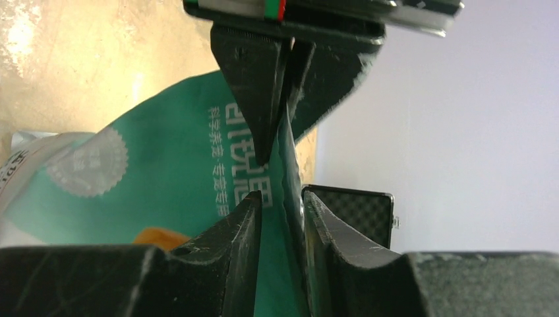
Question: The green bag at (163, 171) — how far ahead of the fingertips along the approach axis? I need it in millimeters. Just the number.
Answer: 26

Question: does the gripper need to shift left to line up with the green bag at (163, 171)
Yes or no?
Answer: yes

